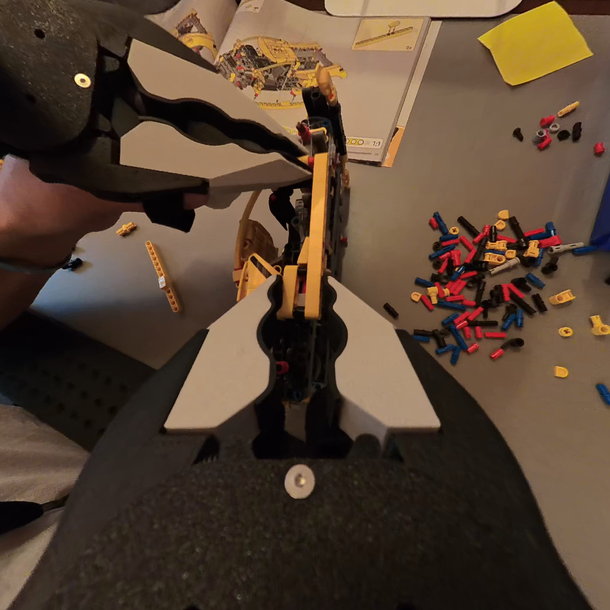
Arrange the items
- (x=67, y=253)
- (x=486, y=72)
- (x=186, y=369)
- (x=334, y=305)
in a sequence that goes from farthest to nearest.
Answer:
(x=486, y=72), (x=67, y=253), (x=334, y=305), (x=186, y=369)

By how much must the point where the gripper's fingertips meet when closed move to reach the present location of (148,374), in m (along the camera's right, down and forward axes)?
(-0.168, 0.090, 0.123)

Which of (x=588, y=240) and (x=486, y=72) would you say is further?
(x=486, y=72)

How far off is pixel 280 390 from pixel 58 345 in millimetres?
309

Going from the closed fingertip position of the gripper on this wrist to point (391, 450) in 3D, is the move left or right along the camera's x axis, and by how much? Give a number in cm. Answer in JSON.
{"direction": "right", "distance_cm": 2.2}

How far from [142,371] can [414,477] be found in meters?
0.305

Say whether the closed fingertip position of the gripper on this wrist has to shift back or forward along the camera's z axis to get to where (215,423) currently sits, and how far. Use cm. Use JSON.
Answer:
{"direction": "back", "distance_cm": 8.9}

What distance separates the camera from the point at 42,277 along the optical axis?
246 mm

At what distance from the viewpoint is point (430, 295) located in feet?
0.781

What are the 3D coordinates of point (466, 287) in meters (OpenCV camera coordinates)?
(0.150, -0.016, 0.238)

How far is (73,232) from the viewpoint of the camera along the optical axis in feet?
0.598

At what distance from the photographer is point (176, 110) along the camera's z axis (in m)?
0.137

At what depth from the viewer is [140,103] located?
14.0cm

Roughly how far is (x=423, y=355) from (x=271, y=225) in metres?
0.247

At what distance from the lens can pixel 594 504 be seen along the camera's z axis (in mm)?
191

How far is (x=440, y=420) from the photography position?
2.54 inches

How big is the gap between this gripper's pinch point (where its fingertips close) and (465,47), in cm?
34.7

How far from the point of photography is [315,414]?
239mm

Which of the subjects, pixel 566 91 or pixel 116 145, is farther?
pixel 566 91

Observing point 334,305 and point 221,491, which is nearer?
point 221,491

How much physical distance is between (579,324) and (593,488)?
0.407 feet

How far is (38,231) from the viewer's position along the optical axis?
172 mm

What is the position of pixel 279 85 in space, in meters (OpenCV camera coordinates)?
(-0.031, -0.268, 0.313)

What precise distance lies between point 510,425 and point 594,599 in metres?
0.119

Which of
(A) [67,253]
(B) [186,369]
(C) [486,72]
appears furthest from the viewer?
(C) [486,72]

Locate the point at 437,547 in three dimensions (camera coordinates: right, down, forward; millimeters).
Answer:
(22, 39, 42)

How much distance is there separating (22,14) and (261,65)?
10.71 inches
